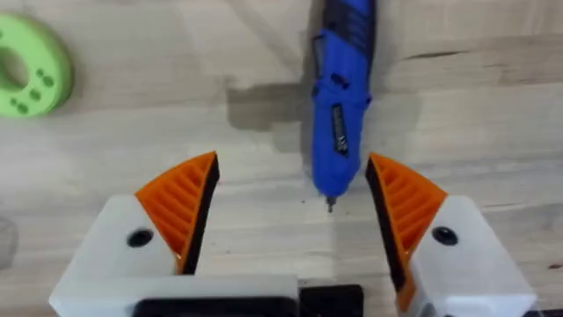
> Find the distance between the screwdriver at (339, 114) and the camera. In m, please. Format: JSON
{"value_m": 0.282}
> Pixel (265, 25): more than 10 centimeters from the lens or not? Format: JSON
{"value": true}
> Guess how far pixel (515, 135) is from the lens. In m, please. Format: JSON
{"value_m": 0.339}
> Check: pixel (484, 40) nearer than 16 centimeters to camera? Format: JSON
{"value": false}
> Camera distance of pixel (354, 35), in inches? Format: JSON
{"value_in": 10.3}
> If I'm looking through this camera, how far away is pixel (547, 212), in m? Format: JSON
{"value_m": 0.377}
